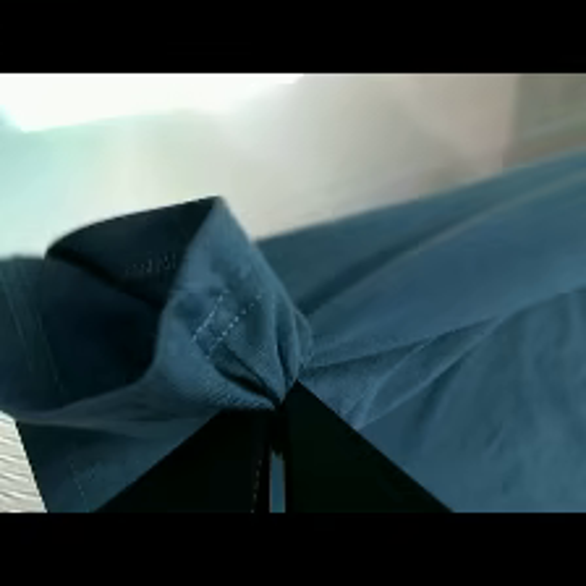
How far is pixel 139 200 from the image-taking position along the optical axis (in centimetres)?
23.8

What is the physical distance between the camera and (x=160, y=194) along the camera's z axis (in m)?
0.24

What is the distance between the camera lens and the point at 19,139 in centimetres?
21.5

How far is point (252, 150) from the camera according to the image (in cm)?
25.5

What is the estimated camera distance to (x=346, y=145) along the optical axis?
0.898ft

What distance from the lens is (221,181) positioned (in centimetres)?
25.2

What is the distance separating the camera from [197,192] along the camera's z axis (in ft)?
0.81

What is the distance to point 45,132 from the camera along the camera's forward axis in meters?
0.22

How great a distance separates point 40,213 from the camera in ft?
0.73
